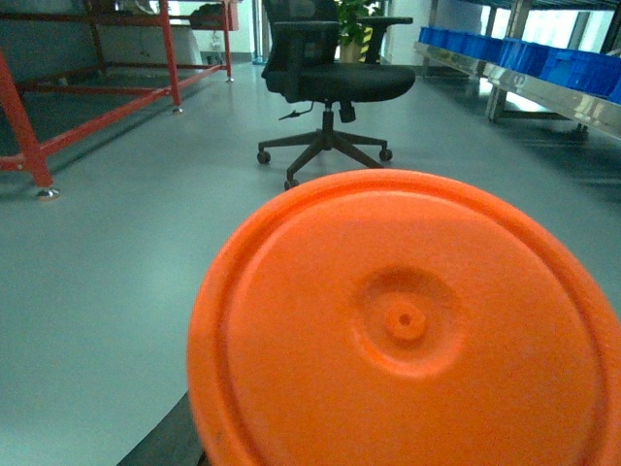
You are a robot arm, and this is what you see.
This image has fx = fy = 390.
Depth check: is the spot at pixel (558, 74) in front of the spot at pixel (554, 253) from the camera's point of view?
=> no
How far away from the viewer does the spot at pixel (320, 47) sit, in meters?
=> 1.71 meters.
Report the depth value at the spot at pixel (339, 148). Use meters.
=> Its depth is about 1.73 meters.
The spot at pixel (566, 107) — depth, in meters?
=> It's about 1.64 meters away.
How far apart, point to point, are the spot at pixel (558, 74) and the spot at pixel (554, 253), in meters?
=> Looks like 2.10 meters.
Is the spot at pixel (238, 282) at a shallower depth than the spot at pixel (378, 40)?
=> yes
